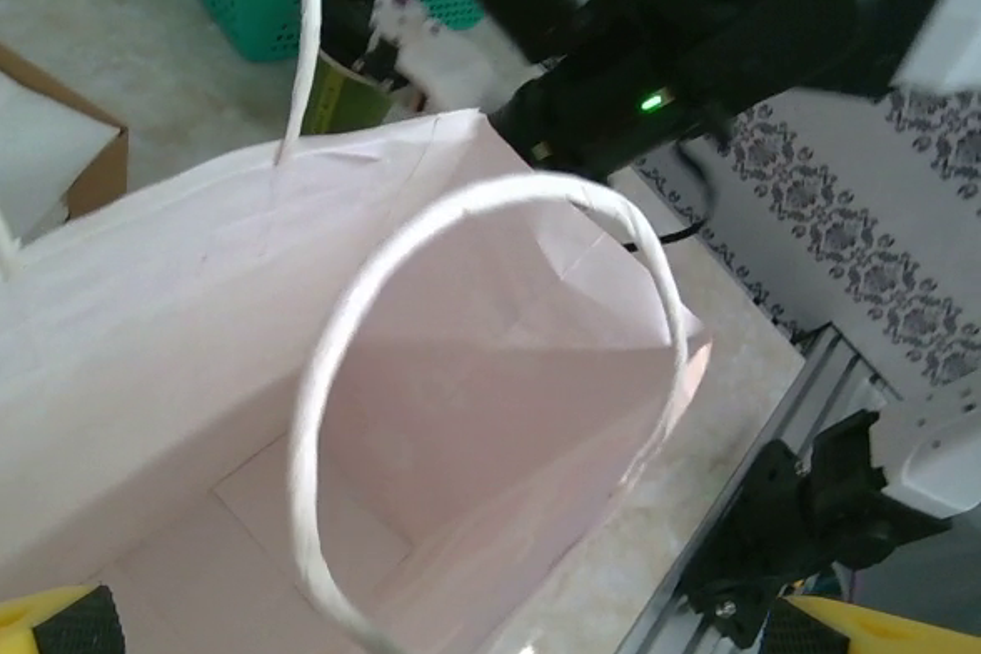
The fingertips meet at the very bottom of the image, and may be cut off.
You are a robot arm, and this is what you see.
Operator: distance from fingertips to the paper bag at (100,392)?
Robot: The fingertips are 5.7 in from the paper bag at (100,392).
